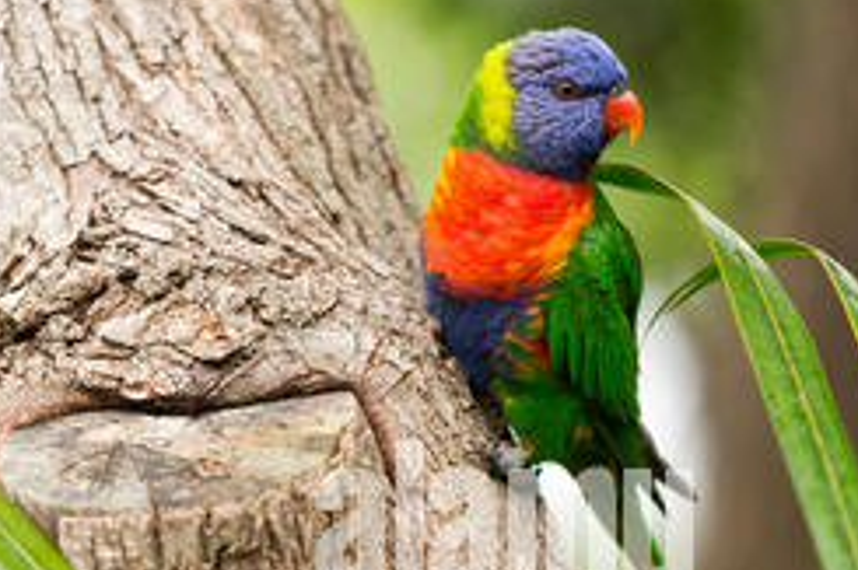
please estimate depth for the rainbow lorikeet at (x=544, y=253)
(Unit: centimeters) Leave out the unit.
98.4

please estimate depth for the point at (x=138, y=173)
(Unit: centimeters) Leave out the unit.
81.7

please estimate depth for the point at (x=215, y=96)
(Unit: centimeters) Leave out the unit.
86.7

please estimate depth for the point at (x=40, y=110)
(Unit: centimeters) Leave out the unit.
85.1

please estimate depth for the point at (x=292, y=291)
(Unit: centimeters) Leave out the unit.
79.3

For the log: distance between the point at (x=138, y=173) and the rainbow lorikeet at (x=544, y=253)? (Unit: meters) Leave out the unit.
0.217

